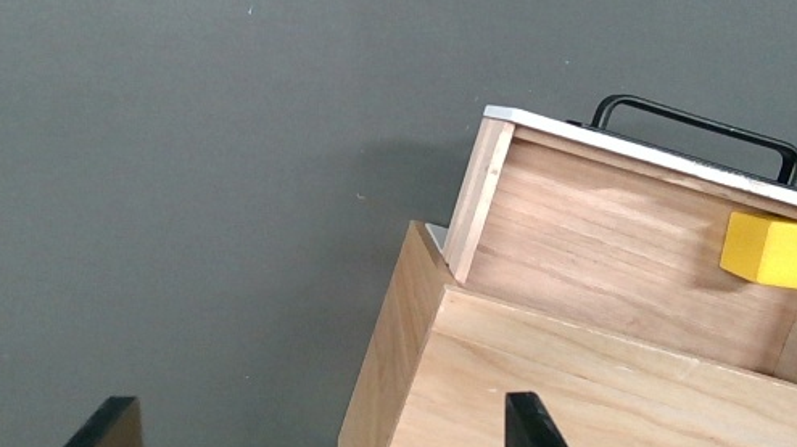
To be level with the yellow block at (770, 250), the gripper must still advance 0.302 meters.
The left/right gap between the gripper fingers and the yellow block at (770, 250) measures 0.314 meters right.
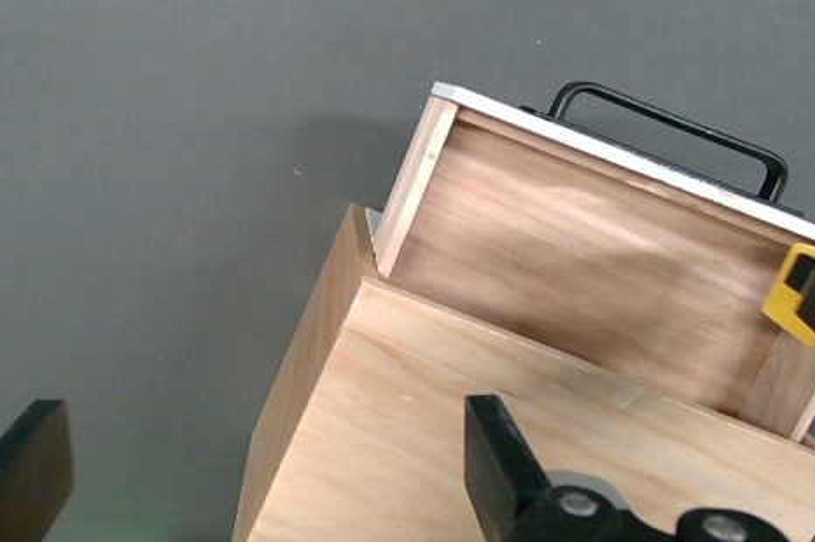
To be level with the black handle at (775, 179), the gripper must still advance 0.293 meters.
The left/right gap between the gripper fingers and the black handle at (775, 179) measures 0.321 meters right.
